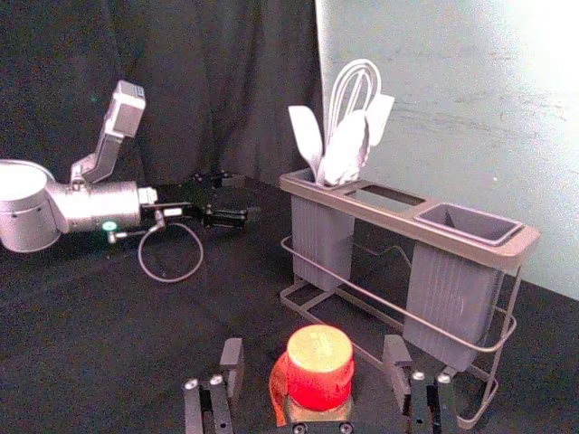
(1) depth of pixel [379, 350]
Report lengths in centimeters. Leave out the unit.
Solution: 36.9
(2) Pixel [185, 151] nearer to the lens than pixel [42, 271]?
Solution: no
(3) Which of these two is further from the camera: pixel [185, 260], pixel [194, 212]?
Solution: pixel [185, 260]
